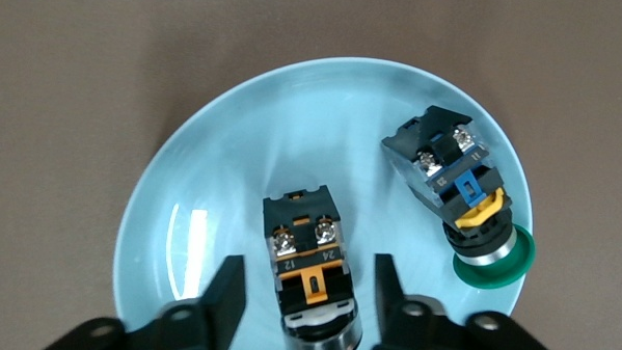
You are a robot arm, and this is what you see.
The gripper's vertical error to the orange switch near [309, 269], expressed in its own frame, is 0.008 m up.
For the tool tip to get to the round pale-blue plate near [208, 180], move it 0.044 m to the left, 0.037 m up and 0.011 m forward.
Distance from the claw tips to the green round cap near [496, 268] is estimated at 0.082 m.
